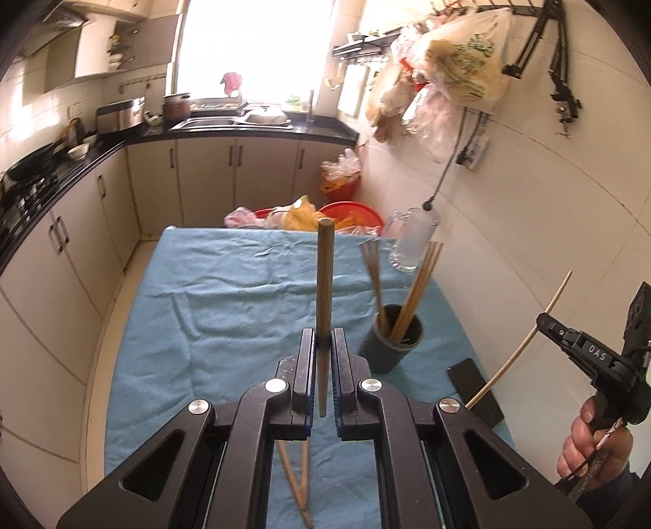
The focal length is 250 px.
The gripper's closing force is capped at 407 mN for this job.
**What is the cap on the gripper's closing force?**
407 mN

**Which one is deeper in the image, the blue cloth at pixel column 228, row 309 or the dark cup at pixel column 392, row 348?**
the blue cloth

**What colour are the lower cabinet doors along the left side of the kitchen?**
The lower cabinet doors are an off-white or cream colour.

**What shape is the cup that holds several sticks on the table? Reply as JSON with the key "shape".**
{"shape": "cylindrical"}

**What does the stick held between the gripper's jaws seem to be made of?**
It seems to be made of wood.

**Guess how far the brown wooden chopstick at pixel column 324, row 281 is from the lens. Answer in cm.**
Maybe 10.2 centimeters.

